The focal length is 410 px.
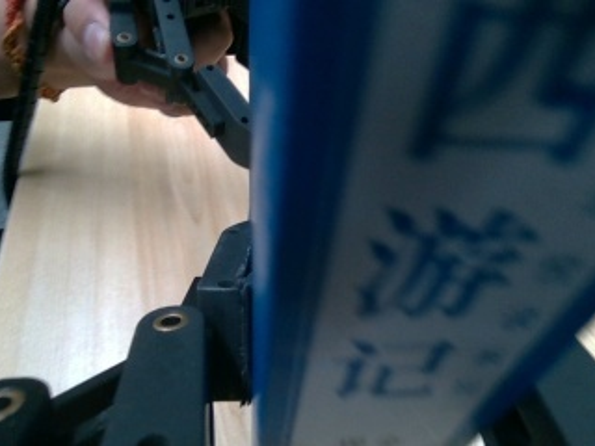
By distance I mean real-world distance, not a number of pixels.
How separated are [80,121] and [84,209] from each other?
0.444ft

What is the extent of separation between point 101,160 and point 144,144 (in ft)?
0.133

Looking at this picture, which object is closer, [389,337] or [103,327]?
[389,337]

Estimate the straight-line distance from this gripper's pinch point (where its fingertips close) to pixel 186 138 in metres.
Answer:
0.293

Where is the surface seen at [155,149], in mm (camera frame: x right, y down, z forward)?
(-125, -65, 354)

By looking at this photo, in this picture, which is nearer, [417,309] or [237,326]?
[417,309]

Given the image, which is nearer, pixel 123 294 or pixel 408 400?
pixel 408 400

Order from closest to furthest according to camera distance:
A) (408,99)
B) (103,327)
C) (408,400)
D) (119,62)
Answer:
(408,99)
(408,400)
(119,62)
(103,327)

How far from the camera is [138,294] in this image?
0.780 feet

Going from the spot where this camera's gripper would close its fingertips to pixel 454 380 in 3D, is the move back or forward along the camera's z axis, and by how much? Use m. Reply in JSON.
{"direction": "back", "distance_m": 0.055}

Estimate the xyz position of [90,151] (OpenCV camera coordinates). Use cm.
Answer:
(-17.8, -6.2, 34.4)

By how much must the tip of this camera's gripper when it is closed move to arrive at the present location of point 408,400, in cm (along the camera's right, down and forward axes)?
(0.9, 2.0, -5.1)

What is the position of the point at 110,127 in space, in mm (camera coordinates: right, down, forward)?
(-175, -90, 376)

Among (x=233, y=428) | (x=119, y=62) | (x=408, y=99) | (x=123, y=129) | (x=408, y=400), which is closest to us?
(x=408, y=99)

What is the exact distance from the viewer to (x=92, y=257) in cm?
25.6

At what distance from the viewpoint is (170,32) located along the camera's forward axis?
0.165 m

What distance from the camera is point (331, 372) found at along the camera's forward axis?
0.188 feet

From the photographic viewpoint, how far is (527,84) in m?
0.033

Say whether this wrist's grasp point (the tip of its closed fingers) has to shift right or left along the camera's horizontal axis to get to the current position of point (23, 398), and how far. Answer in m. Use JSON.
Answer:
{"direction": "left", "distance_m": 0.046}

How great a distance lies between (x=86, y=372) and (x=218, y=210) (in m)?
0.138

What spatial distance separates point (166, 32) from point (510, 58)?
16.4 centimetres

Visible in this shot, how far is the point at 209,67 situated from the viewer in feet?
0.533

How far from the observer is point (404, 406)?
6.2 centimetres

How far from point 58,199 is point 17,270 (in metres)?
0.070

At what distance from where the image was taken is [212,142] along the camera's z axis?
14.53 inches

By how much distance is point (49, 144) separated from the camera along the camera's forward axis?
34.8 centimetres

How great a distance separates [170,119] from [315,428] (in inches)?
14.80
